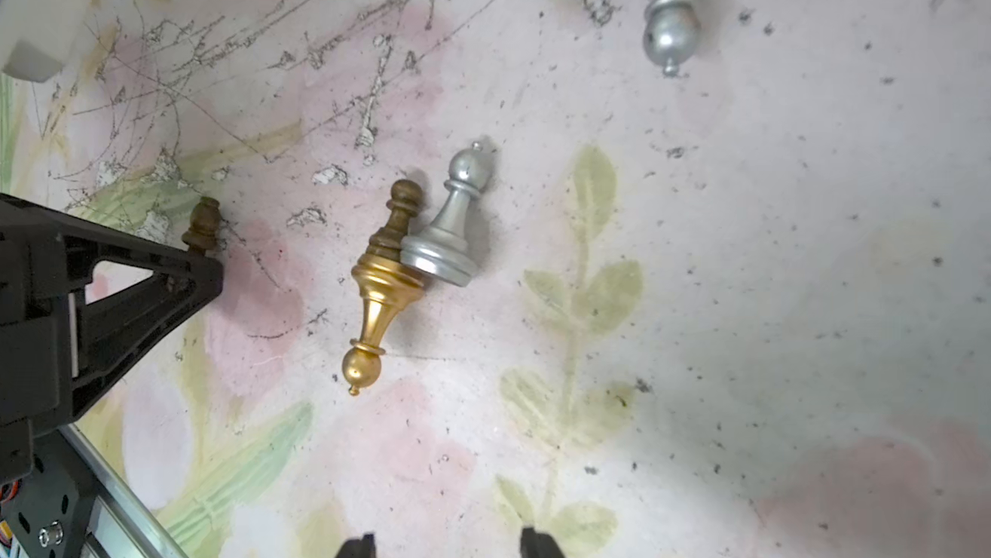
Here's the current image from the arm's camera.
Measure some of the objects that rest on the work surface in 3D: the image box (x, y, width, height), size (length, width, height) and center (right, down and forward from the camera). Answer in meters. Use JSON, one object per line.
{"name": "silver chess pawn", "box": [401, 142, 91, 145], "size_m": [0.038, 0.019, 0.024], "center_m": [-0.010, -0.019, 0.157]}

